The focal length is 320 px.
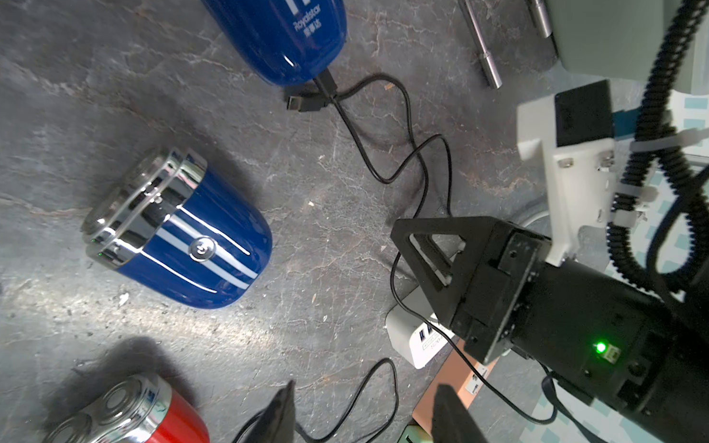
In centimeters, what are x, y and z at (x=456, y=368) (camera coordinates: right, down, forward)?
(11.6, 15.7, 35.7)

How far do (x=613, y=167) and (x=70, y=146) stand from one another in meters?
0.25

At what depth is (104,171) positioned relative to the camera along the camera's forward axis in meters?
0.14

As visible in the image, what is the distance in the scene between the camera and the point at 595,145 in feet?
0.52

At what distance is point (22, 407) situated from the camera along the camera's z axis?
5.78 inches

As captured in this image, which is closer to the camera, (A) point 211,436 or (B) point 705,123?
(A) point 211,436

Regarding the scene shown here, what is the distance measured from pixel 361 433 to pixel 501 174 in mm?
279

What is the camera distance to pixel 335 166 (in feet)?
0.68

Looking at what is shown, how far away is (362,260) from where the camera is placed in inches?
9.60

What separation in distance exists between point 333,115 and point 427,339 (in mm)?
189

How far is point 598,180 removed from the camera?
0.522ft

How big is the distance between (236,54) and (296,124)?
0.141ft

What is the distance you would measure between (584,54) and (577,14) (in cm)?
4.2

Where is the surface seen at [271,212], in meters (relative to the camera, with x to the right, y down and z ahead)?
(-0.048, -0.005, 0.189)

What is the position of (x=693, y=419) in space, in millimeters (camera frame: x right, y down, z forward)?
(128, 70, 116)

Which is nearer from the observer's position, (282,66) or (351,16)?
(282,66)

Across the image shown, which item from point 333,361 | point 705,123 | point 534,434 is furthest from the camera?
point 534,434

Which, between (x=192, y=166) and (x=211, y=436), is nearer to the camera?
(x=192, y=166)

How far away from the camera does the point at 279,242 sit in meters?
0.20

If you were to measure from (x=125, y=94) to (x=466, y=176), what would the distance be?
0.821 feet

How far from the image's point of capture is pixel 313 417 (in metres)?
0.26

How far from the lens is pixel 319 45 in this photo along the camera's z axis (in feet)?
0.48

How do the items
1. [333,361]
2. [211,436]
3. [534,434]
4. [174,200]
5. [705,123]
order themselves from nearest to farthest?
1. [174,200]
2. [211,436]
3. [333,361]
4. [705,123]
5. [534,434]
